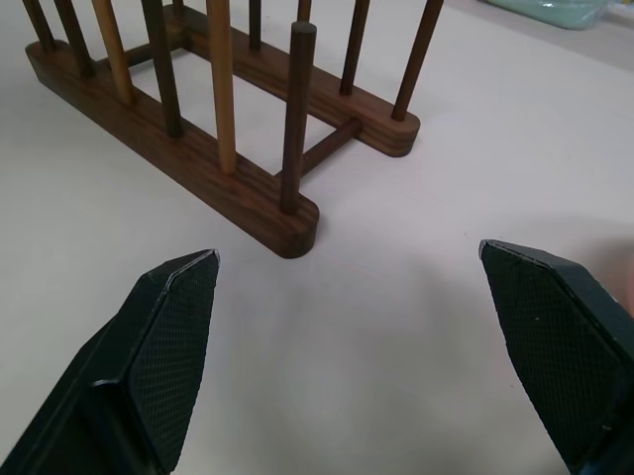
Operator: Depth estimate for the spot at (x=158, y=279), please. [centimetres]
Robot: 7.4
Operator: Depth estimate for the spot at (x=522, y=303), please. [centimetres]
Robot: 8.4
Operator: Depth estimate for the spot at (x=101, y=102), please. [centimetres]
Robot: 21.8
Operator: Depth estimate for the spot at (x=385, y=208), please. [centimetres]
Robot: 20.6
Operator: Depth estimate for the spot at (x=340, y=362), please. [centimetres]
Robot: 14.5
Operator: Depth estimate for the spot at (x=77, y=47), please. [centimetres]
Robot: 21.1
